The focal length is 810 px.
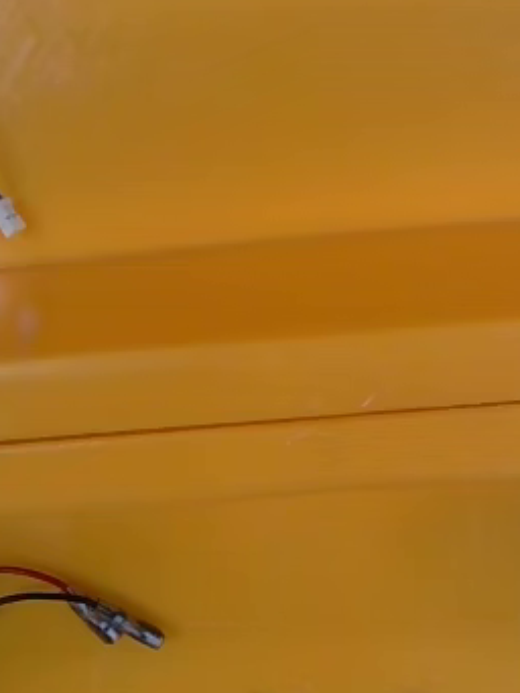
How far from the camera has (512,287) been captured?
153mm

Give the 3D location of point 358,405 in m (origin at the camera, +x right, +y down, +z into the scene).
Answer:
(0.017, 0.010, 0.141)

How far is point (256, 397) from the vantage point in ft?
0.463

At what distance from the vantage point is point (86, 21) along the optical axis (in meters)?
0.183

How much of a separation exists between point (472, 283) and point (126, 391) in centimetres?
7.0

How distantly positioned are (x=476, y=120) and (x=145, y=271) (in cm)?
8.3

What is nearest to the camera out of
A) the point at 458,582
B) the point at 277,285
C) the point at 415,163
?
the point at 277,285

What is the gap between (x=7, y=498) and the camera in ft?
0.487

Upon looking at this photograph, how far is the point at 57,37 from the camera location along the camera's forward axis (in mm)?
185

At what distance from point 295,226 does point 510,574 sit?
11.6cm

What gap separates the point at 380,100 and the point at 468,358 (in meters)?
0.076

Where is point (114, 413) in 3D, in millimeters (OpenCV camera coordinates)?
(-26, 12, 143)

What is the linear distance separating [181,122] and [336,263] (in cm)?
4.9

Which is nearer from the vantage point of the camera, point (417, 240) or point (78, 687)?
point (417, 240)

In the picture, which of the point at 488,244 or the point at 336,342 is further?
the point at 488,244

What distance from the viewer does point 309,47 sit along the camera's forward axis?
183 mm

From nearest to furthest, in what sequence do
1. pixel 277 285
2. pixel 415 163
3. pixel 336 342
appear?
pixel 336 342
pixel 277 285
pixel 415 163

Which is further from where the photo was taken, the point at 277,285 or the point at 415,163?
the point at 415,163

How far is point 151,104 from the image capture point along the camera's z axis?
0.617ft

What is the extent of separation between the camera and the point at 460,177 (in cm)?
19.0

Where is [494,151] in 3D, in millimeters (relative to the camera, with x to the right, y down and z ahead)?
(54, -45, 188)

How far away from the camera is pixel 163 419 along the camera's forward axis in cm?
14.3
